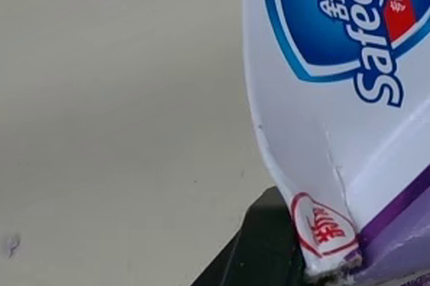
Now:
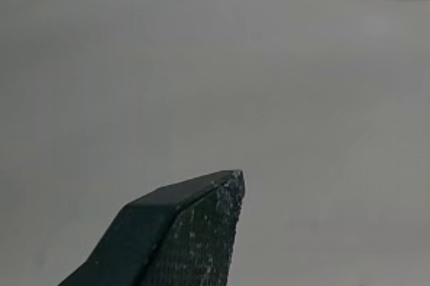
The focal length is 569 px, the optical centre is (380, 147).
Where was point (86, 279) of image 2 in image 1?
on the gripper
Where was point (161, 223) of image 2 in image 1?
on the gripper
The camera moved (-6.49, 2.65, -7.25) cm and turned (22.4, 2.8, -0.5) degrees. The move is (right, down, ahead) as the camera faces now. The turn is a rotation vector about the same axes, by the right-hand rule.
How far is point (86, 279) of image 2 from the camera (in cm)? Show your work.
In image 1: it moves with the camera, so can't triangulate
Depth by eye ~ 6.3 cm
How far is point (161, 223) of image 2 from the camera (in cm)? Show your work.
In image 1: it moves with the camera, so can't triangulate
Depth by eye ~ 7.2 cm
